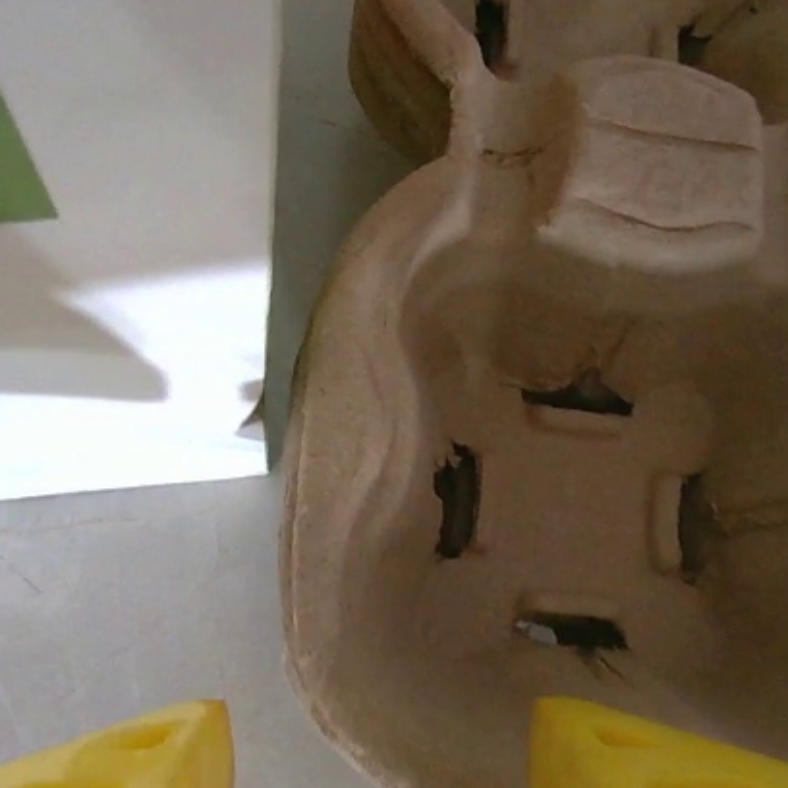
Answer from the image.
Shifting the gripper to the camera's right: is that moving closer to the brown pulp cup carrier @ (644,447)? yes
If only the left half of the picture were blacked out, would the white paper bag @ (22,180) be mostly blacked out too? yes
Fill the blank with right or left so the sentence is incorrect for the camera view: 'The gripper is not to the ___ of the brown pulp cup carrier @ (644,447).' left
